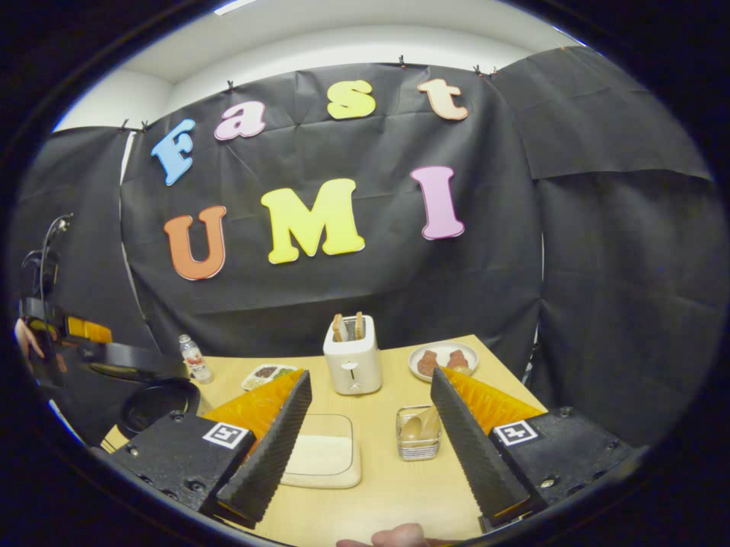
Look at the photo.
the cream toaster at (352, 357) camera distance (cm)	51.6
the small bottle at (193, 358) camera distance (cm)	55.7
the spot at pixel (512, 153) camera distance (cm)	78.9
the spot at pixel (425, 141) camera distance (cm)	81.1
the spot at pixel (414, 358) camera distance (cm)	66.2
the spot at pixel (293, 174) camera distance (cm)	80.9
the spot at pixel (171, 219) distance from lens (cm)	76.7
